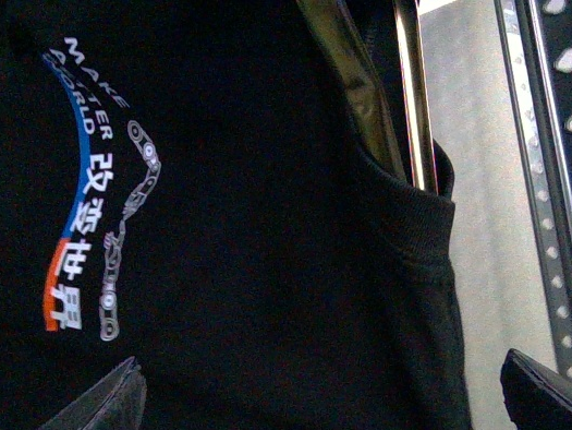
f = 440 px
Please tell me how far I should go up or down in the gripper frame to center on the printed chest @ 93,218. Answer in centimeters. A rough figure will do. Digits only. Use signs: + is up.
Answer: -5
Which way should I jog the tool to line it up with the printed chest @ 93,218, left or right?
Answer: left
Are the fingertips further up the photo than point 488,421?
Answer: Yes
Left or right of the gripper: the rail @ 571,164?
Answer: right
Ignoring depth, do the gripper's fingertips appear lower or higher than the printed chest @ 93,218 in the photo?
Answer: Lower
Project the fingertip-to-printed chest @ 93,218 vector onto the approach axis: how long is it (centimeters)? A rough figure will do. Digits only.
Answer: 21
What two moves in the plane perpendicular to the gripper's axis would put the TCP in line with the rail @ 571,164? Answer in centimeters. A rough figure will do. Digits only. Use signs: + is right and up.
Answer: [25, -4]
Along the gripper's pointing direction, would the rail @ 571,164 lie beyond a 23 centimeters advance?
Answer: Yes
